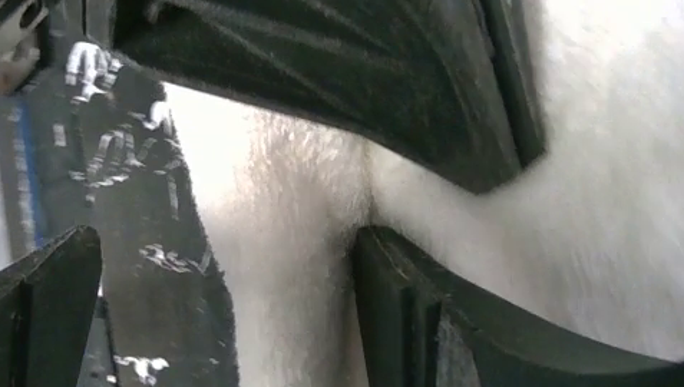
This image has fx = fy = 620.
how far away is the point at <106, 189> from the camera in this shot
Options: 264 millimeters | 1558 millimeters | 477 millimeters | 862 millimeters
264 millimeters
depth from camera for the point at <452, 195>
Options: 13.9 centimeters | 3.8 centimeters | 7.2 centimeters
13.9 centimeters
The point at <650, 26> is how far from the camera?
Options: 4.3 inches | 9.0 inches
4.3 inches
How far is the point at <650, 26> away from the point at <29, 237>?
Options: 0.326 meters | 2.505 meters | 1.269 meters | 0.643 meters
0.326 meters
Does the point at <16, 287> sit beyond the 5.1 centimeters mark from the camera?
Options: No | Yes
Yes
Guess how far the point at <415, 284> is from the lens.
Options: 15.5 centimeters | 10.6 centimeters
10.6 centimeters
